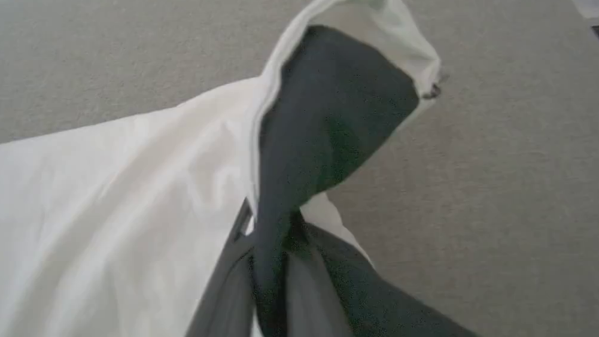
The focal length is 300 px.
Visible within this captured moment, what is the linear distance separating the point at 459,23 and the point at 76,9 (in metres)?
0.367

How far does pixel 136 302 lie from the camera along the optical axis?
156 mm

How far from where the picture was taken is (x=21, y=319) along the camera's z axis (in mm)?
152

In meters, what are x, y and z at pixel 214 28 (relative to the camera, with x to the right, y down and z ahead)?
(-0.074, -0.122, 0.246)

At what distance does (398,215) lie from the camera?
0.174m

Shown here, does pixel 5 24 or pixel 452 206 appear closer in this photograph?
pixel 452 206

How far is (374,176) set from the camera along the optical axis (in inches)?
7.20

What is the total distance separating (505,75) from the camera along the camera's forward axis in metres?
0.215

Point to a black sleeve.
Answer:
(332,106)

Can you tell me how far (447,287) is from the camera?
160mm

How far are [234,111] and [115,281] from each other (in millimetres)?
125

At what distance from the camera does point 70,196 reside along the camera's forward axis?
180 mm

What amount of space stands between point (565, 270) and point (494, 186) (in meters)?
0.052

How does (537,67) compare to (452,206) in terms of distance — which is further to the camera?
(537,67)

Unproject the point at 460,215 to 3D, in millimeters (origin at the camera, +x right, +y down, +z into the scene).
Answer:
(88, 26, 173)

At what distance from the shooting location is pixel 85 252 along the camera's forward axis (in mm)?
166

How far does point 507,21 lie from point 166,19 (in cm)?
28.8

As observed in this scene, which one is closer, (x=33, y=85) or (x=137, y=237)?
(x=137, y=237)
